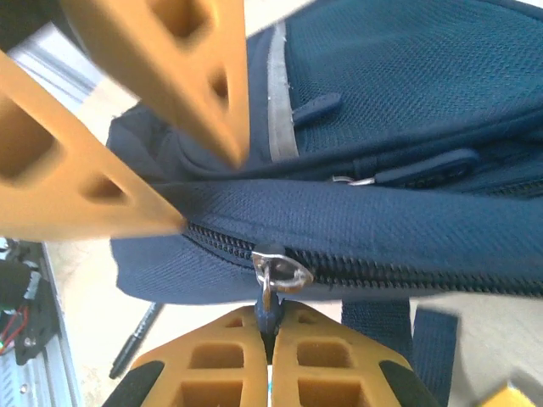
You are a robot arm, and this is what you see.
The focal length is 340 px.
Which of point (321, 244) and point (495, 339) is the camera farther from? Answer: Point (495, 339)
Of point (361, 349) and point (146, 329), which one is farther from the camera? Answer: Point (146, 329)
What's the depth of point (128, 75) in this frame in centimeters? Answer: 8 cm
